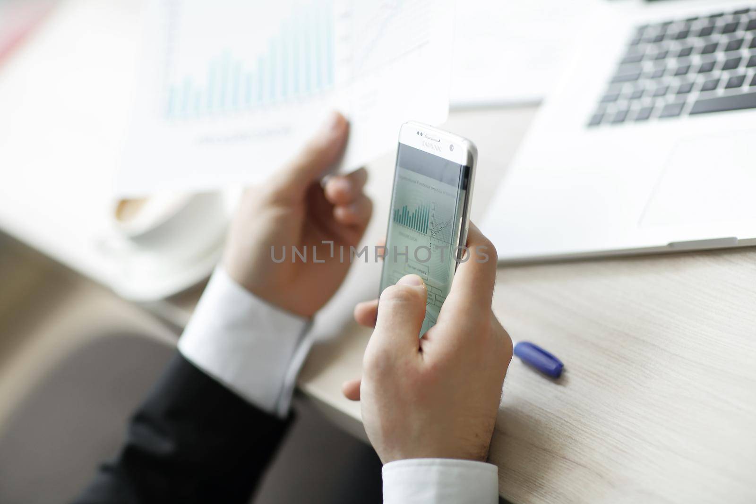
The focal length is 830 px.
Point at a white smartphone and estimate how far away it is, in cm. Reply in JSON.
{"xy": [429, 211], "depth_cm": 52.3}
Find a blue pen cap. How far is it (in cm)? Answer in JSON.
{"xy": [539, 359], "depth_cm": 52.9}
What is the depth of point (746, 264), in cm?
53.8
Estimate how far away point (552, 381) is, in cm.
52.8
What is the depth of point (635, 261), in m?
0.568
